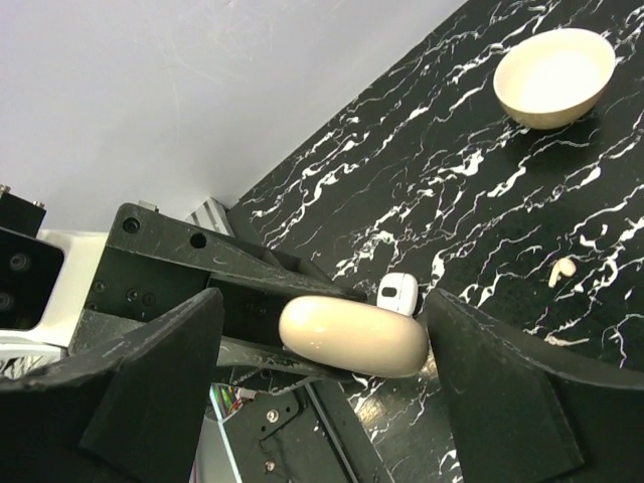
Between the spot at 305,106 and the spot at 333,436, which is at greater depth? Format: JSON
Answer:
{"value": "spot at 305,106"}
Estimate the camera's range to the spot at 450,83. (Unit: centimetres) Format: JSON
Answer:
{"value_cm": 56.2}
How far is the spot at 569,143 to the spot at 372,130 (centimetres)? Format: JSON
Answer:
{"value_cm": 26.1}
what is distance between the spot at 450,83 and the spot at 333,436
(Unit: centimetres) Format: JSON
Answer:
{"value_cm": 49.4}
